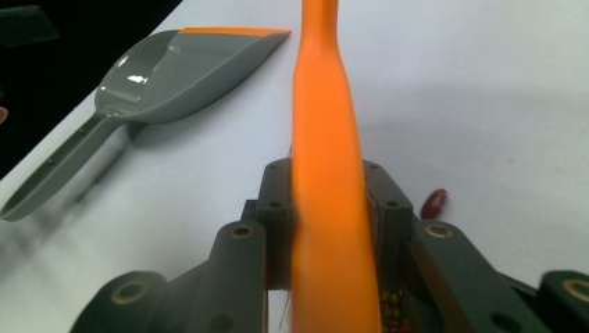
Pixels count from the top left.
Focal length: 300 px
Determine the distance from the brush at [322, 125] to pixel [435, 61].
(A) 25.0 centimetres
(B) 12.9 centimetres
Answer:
B
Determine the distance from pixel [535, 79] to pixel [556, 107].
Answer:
1.9 centimetres
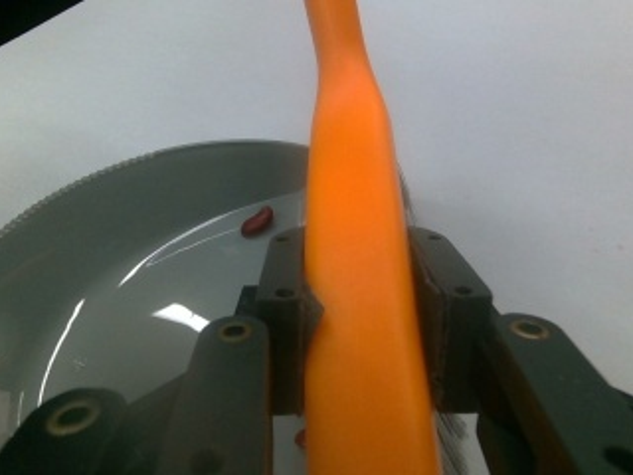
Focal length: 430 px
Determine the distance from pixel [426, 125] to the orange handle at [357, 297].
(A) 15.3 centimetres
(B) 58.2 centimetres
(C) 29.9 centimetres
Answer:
A
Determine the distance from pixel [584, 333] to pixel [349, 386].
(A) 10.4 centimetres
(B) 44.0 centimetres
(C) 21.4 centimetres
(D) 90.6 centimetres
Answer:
A
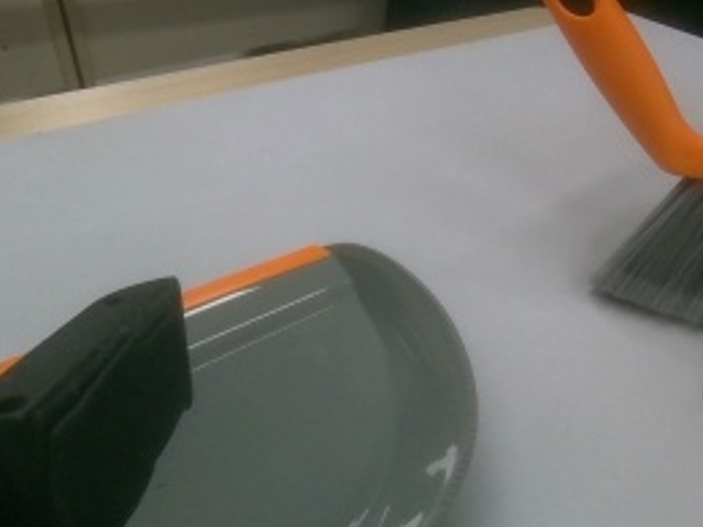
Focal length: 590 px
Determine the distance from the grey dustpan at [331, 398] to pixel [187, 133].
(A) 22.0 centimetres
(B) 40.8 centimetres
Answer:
A
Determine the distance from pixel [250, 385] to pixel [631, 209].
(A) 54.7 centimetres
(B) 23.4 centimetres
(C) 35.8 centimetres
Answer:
B
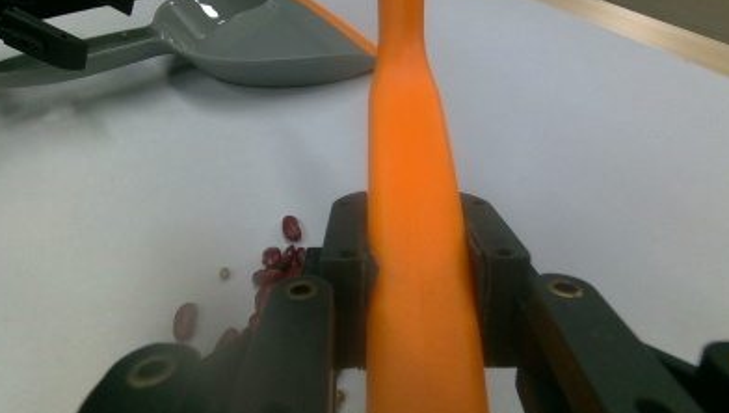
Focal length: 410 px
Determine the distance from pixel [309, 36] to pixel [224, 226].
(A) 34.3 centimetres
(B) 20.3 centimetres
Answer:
B
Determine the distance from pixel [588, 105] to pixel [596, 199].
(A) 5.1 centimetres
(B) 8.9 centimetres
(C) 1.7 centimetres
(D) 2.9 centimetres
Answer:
B
